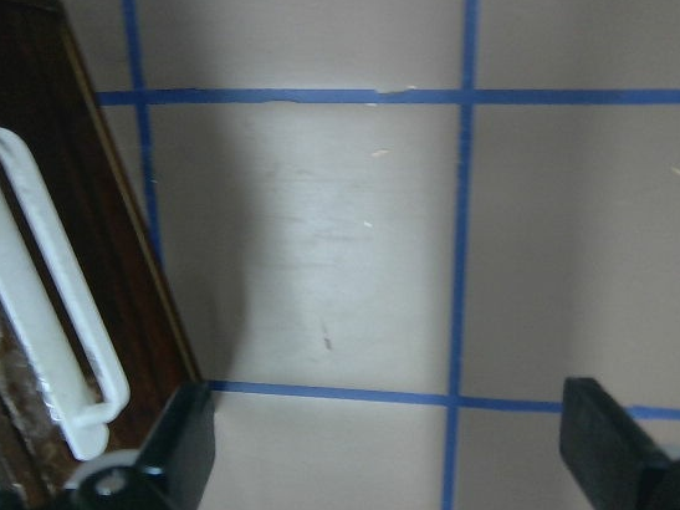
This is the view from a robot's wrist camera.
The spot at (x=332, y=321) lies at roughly 0.460 m from the camera.
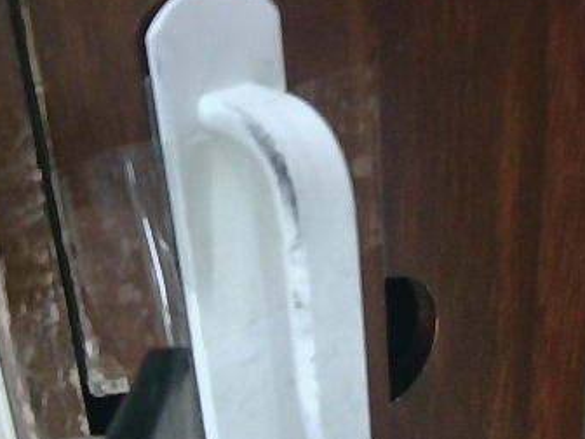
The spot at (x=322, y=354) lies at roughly 0.155 m from the camera.
